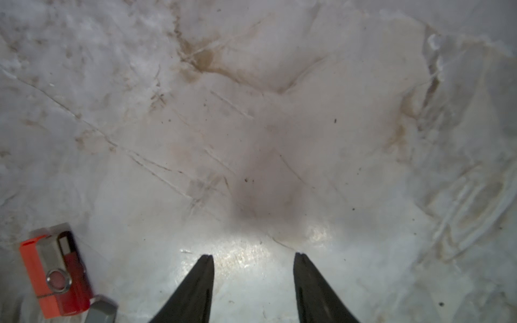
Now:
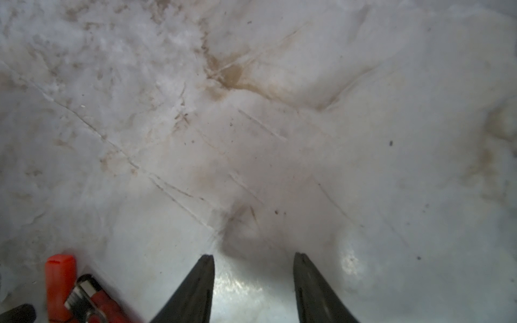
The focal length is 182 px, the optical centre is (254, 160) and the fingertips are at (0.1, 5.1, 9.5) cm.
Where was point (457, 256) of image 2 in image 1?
[379, 206]
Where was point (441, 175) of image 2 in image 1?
[370, 145]
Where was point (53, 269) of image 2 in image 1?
[31, 249]
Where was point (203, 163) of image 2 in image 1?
[180, 140]
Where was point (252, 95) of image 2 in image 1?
[223, 78]
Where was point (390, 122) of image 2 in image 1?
[335, 103]
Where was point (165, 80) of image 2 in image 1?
[139, 61]
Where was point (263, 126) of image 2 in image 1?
[233, 106]
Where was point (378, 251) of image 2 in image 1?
[325, 206]
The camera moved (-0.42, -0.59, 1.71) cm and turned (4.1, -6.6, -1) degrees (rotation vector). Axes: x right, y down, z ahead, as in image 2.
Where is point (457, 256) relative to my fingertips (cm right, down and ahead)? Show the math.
In image 1: (379, 206)
Lens distortion: small
Corrected for the turn = (379, 206) rotated by (-4.1, 6.6, 1) degrees = (415, 228)
Parallax in x = 415 - 457 = -42 px
Pixels from centre = 415 - 254 = 161 px
Depth = (focal length * move right - pixels from centre * move ahead) / parallax = (182 * (-0.42) - 161 * 1.71) / (-42) = (-76.44 - 275.31) / (-42) = -351.75 / (-42) = 8.4 cm
Right of the camera: about 9.4 cm
Down from the camera: about 4.2 cm
Offset = (right, down, depth) - fingertips = (9.4, 4.2, 8.4) - (0.1, 5.1, 9.5) = (9.3, -0.9, -1.1) cm
Is that point where the fingertips would close? no
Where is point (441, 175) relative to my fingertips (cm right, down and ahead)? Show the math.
In image 1: (370, 145)
Lens distortion: small
Corrected for the turn = (370, 145) rotated by (-4.1, 6.6, 1) degrees = (402, 160)
Parallax in x = 402 - 441 = -39 px
Pixels from centre = 402 - 254 = 148 px
Depth = (focal length * move right - pixels from centre * move ahead) / parallax = (182 * (-0.42) - 148 * 1.71) / (-39) = (-76.44 - 253.08) / (-39) = -329.52 / (-39) = 8.4 cm
Right of the camera = (x - centre x) * depth / focal length = (441 - 254) * 8.4 / 182 = 8.6 cm
Down from the camera = (y - centre y) * depth / focal length = (175 - 160) * 8.4 / 182 = 0.7 cm
Offset = (right, down, depth) - fingertips = (8.6, 0.7, 8.4) - (0.1, 5.1, 9.5) = (8.5, -4.4, -1.1) cm
Is that point where the fingertips would close? no
